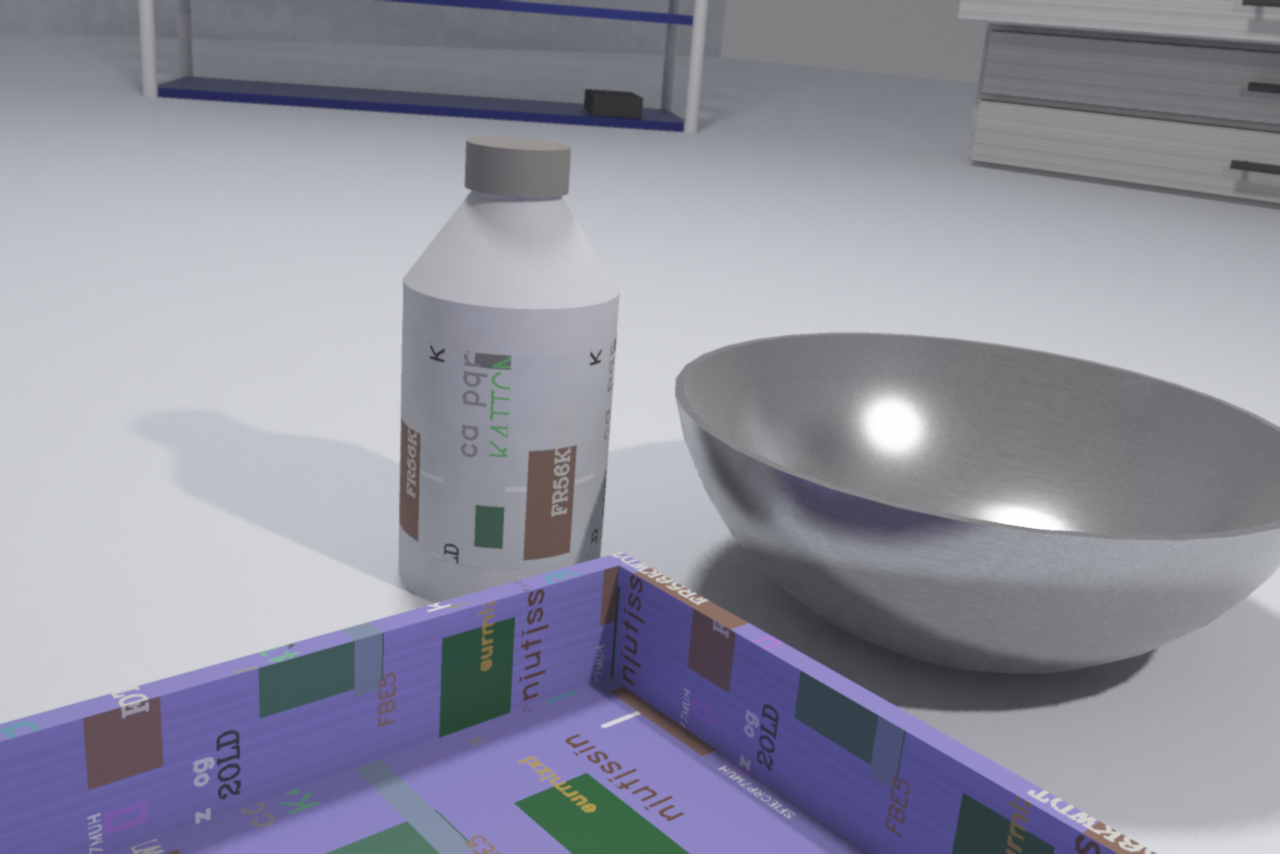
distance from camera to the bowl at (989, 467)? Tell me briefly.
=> It's about 0.456 m away.
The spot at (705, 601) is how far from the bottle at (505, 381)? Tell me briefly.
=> I'd say 0.086 m.
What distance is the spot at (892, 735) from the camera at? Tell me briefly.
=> Its depth is about 0.262 m.
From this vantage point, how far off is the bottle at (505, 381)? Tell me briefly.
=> That's 0.348 m.
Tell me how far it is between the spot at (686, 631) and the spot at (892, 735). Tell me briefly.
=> approx 0.064 m
